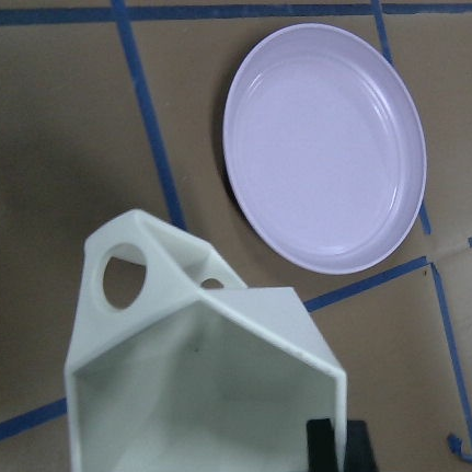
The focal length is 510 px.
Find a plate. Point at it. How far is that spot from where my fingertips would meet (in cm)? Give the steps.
Where the fingertips would meet: pixel (341, 446), depth ~ 16.0 cm
Plate: pixel (324, 145), depth ~ 43.0 cm
Forward = object depth - fingertip depth = 43.0 - 16.0 = 27.0 cm
Right of the fingertips ~ 0.6 cm
Down from the fingertips ~ -15.8 cm
Straight-line distance = sqrt(forward**2 + right**2 + down**2) = sqrt(27.0**2 + 0.6**2 + (-15.8)**2) = 31.3 cm
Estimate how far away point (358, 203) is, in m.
0.447
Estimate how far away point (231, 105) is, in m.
0.367
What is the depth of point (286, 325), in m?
0.174
